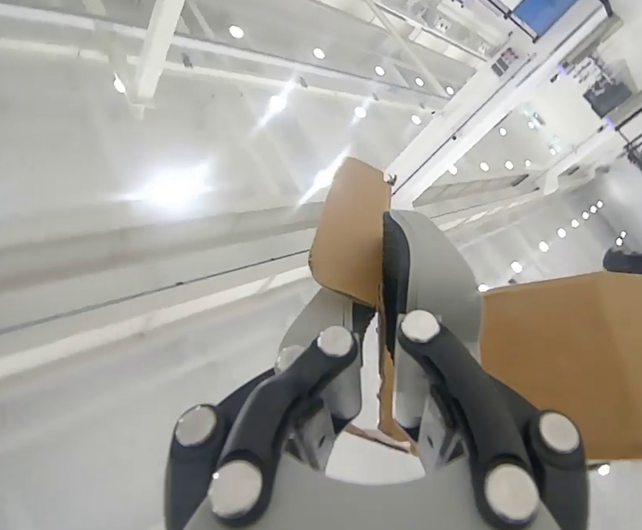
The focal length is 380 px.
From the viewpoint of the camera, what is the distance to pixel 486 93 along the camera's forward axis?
4.386 m

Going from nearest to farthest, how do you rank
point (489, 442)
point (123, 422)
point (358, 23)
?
point (489, 442) → point (123, 422) → point (358, 23)

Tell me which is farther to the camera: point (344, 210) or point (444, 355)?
point (344, 210)

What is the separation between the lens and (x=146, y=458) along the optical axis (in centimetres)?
354.0

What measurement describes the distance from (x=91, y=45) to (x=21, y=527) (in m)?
4.522

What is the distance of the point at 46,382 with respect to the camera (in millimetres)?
3565

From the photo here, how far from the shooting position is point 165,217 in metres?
4.215

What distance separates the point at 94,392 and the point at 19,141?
2.495 m

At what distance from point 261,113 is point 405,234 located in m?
5.353

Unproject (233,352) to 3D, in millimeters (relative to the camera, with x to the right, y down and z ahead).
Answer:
(-877, 934, 4216)

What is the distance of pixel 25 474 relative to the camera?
10.559ft

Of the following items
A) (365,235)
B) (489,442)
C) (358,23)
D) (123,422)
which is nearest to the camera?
(489,442)

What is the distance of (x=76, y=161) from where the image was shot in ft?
12.869

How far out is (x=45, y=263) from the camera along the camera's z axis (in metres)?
3.747

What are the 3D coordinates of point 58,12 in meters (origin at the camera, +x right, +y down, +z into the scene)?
(-2.642, -2.517, 3.673)

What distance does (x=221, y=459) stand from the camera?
6.8 centimetres

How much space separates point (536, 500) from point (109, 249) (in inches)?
177.48

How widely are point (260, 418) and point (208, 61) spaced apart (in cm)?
544.3

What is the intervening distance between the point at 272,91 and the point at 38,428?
4541 mm

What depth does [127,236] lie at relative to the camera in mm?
4073

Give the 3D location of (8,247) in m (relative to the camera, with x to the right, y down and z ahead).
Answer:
(-2.827, -0.158, 3.589)

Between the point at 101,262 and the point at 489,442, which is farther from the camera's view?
the point at 101,262

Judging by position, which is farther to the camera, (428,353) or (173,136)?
(173,136)
